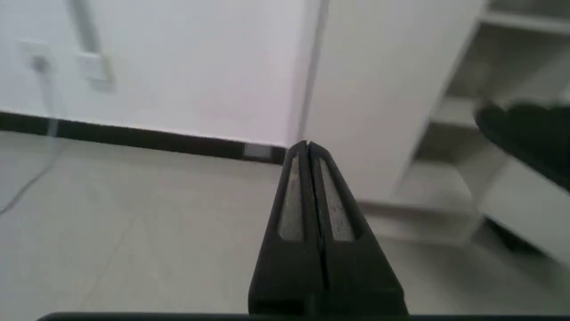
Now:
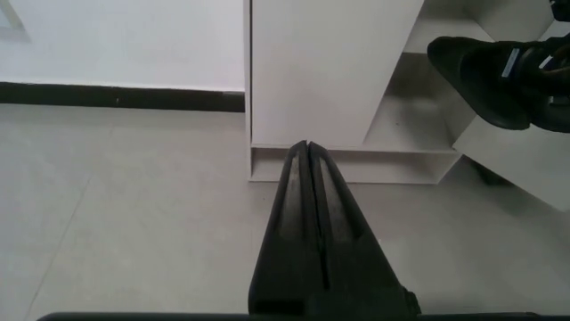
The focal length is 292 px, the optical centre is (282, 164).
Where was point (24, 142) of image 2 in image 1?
[89, 172]
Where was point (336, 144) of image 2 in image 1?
[366, 196]
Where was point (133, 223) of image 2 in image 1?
[177, 253]
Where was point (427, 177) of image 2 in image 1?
[450, 238]
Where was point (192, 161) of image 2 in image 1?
[233, 203]
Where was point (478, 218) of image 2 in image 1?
[504, 282]
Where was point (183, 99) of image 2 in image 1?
[230, 148]
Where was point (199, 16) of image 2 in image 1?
[257, 82]
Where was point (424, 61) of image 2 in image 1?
[448, 130]
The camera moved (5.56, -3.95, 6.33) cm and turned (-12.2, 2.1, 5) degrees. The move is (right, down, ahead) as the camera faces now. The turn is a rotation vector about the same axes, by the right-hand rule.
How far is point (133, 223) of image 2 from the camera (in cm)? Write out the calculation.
Match in image 1: (177, 253)
Lens distortion: small
With the camera's turn undone = (177, 253) rotated by (12.2, -2.1, -5) degrees = (175, 198)
Disparity in x = 175 - 133 = 42 px
Pixels from centre = 175 - 282 = -107 px
Depth = (focal length * move right - pixels from centre * move ahead) / disparity = (292 * 5.56 - (-107) * 6.33) / 42 = (1623.52 - (-677.31)) / 42 = 2300.83 / 42 = 54.8 cm
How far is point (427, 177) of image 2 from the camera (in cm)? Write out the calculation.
Match in image 1: (450, 238)
Lens distortion: small
With the camera's turn undone = (450, 238) rotated by (12.2, -2.1, -5) degrees = (435, 160)
Disparity in y = 160 - 177 = -17 px
Pixels from centre = 160 - 164 = -4 px
Depth = (focal length * move down - pixels from centre * move ahead) / disparity = (292 * (-3.95) - (-4) * 6.33) / (-17) = (-1153.4 - (-25.32)) / (-17) = -1128.08 / (-17) = 66.4 cm
